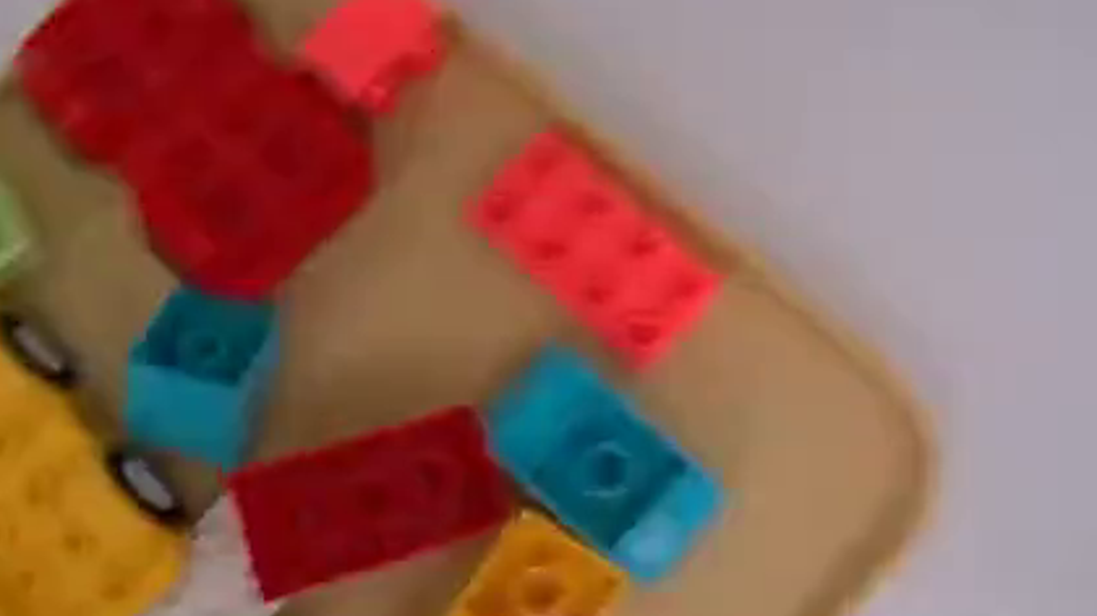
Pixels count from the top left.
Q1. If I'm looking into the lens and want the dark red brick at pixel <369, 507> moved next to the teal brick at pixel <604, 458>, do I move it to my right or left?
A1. left

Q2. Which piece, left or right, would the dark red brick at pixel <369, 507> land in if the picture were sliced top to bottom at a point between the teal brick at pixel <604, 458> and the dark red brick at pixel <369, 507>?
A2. left

